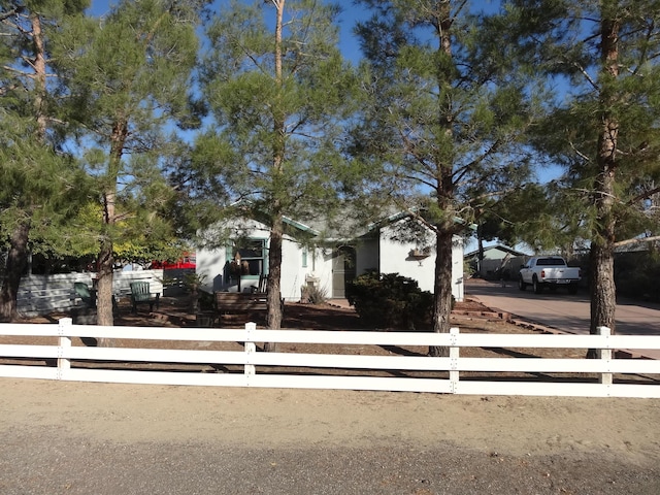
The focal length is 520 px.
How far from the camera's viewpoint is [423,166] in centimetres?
741

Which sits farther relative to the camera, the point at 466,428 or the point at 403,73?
the point at 403,73

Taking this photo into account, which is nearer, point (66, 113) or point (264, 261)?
point (66, 113)

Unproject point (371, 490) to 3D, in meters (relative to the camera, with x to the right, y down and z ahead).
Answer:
(0.31, 1.80, 3.85)

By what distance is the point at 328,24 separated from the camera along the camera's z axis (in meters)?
8.32

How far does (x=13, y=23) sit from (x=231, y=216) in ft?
22.9

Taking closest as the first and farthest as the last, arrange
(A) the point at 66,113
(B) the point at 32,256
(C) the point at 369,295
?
(A) the point at 66,113, (C) the point at 369,295, (B) the point at 32,256

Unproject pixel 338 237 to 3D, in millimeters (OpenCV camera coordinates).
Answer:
(139, -155, 8234)

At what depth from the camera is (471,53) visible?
24.9 ft

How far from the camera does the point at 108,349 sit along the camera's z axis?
6855 mm

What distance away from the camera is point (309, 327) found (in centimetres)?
1135

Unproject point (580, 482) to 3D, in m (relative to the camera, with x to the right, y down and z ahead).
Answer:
(1.92, 1.80, 4.00)

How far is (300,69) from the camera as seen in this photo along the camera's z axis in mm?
8328

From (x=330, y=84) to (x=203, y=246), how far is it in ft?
10.3

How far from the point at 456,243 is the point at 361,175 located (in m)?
3.64

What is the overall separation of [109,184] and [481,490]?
592 centimetres

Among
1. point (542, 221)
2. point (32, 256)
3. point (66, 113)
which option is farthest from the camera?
point (32, 256)

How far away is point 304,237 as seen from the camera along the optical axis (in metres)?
8.32

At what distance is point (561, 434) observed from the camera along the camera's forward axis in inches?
196

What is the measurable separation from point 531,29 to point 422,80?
5.72 feet

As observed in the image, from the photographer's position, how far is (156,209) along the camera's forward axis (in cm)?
774

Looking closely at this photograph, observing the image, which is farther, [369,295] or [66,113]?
[369,295]

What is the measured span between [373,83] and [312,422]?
4.73 m
